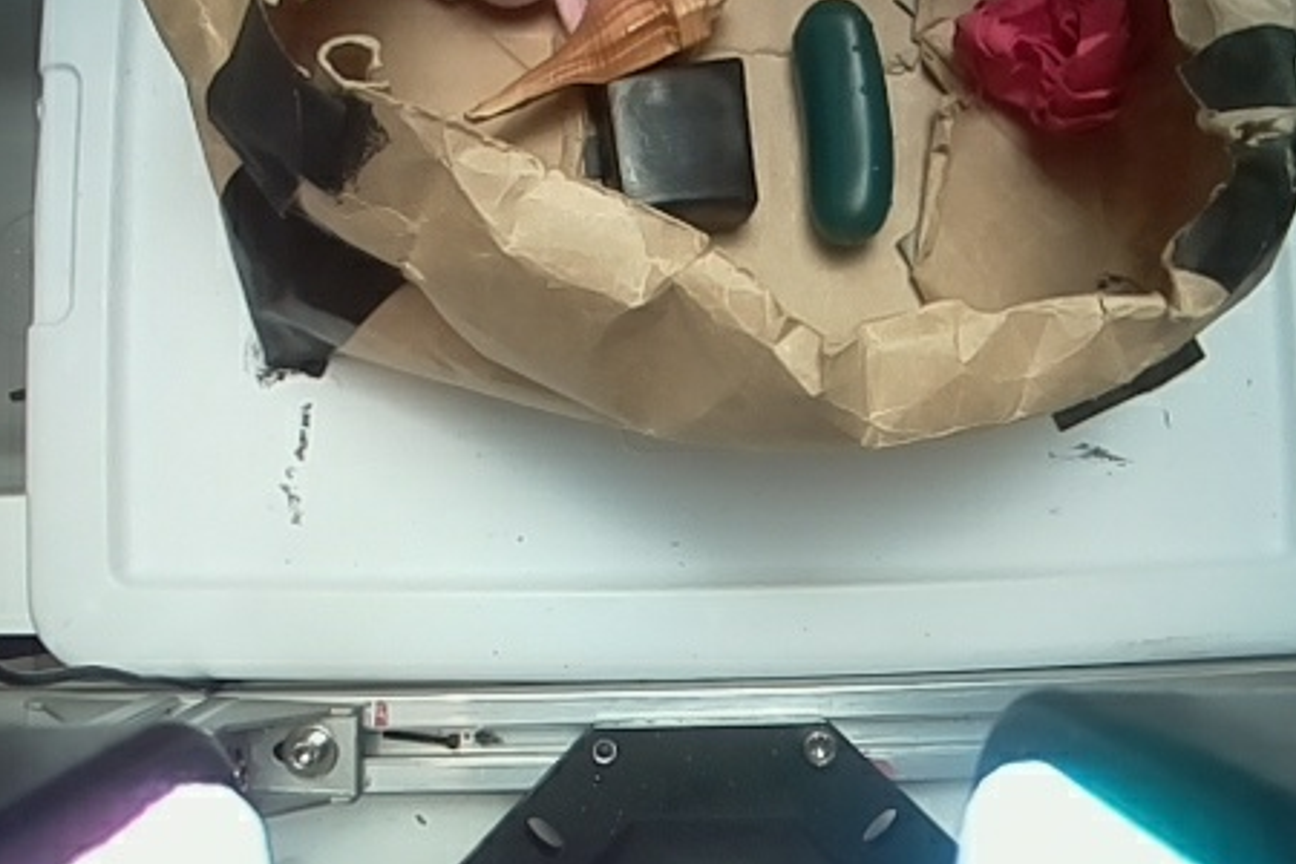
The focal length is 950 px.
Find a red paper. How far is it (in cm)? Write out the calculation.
Position in the image: (1055, 36)
Edges: (954, 38), (1133, 38)
Size in the image = 1133 - 954 = 179 px
Real size: about 4.8 cm
Distance from the camera = focal length * real size / size in the image = 950 * 4.8 / 179 = 25.5 cm
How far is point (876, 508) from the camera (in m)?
0.290
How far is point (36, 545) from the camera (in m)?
0.287
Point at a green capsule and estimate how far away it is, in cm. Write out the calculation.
Position in the image: (848, 122)
Edges: (802, 127), (888, 118)
Size in the image = sqrt((888 - 802)^2 + (127 - 118)^2) = 86 px
Real size: about 2.5 cm
Distance from the camera = focal length * real size / size in the image = 950 * 2.5 / 86 = 27.6 cm
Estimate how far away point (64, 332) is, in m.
0.291
